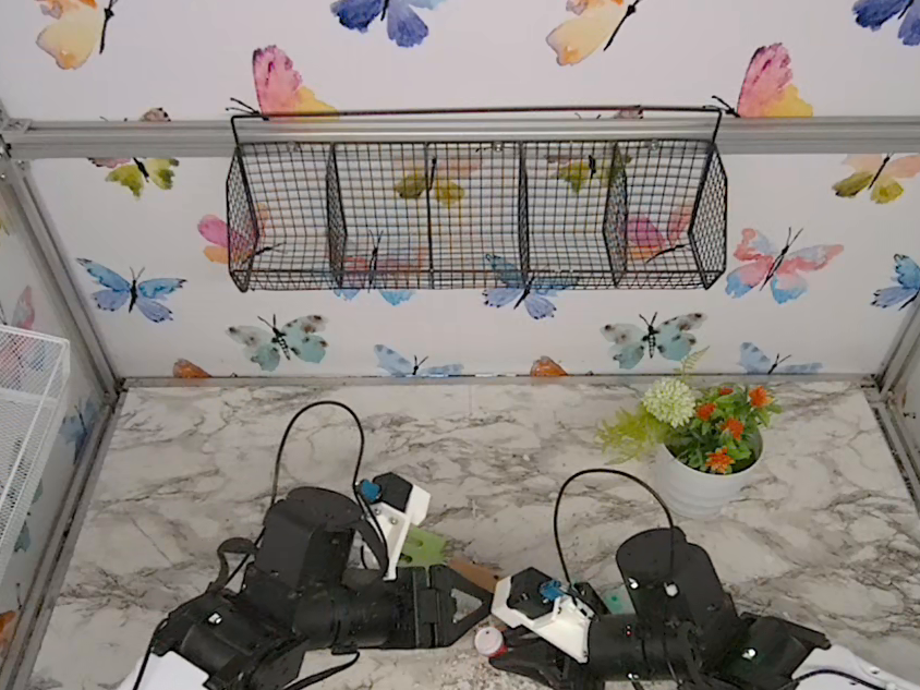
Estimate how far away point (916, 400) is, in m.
1.237
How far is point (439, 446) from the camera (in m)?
1.161
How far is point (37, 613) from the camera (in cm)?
104.7
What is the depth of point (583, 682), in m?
0.692
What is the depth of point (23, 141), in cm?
94.3
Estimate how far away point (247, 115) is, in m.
0.951
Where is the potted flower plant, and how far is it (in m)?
(702, 440), 0.997 m
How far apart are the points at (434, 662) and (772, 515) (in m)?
0.489
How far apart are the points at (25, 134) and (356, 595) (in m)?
0.700
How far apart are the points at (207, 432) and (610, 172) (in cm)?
65.5
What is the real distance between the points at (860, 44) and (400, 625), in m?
0.788
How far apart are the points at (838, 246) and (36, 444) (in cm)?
99.8
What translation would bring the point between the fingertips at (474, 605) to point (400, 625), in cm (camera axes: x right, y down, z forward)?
-6.1, 0.1, -8.3
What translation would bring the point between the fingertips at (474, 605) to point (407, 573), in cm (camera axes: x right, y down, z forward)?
-5.6, -4.1, -8.7
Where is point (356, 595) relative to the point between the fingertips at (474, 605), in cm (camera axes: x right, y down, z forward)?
-9.4, -2.5, -9.8
